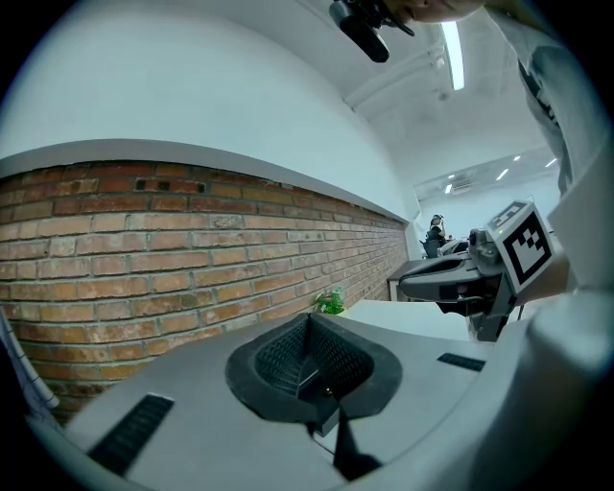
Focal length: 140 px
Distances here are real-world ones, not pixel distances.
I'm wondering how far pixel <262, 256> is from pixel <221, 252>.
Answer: 153mm
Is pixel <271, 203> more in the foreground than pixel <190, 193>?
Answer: No
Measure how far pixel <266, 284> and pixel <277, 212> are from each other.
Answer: 308mm
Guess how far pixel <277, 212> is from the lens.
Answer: 619mm
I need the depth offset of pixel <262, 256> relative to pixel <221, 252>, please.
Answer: 102mm
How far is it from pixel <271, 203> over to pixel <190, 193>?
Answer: 314mm
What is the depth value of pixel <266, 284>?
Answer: 528mm
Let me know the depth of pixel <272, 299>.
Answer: 535mm
